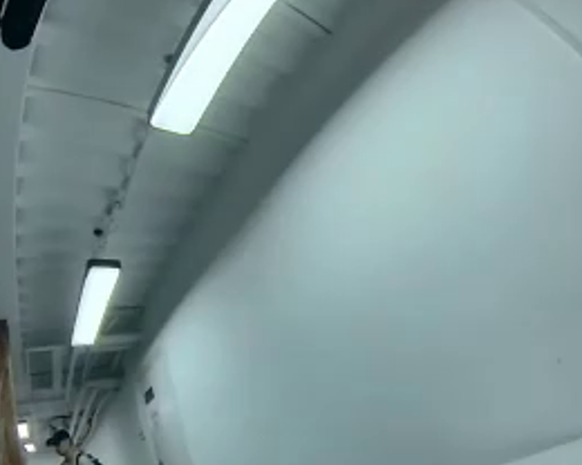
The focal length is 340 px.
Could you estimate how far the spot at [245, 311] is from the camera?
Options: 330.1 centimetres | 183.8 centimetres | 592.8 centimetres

183.8 centimetres

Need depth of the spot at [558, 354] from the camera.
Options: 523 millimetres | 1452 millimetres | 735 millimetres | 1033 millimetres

735 millimetres

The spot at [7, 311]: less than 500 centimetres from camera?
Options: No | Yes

Yes

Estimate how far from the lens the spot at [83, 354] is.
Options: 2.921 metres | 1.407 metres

2.921 metres

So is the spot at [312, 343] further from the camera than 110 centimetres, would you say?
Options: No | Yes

Yes

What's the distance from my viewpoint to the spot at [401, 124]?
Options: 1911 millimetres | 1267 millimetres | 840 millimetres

1267 millimetres

